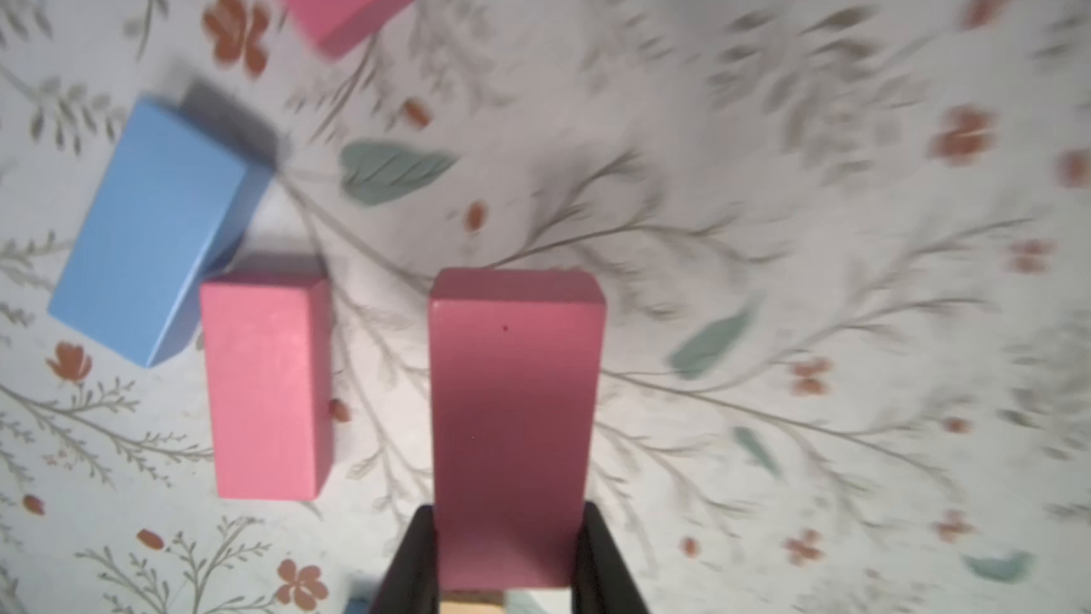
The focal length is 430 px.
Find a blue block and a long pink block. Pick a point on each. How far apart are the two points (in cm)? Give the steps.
Blue block: pixel (179, 194), depth ≈ 10.7 cm
Long pink block: pixel (518, 324), depth ≈ 7.3 cm
Offset across the image ≈ 8.8 cm
Depth offset = 10.7 - 7.3 = 3.4 cm
Distance = √(offset across the image² + depth offset²) = √(8.8² + 3.4²) = 9.4 cm
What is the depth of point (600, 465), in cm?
14.3
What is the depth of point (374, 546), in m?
0.146
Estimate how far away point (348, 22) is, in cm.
10.2
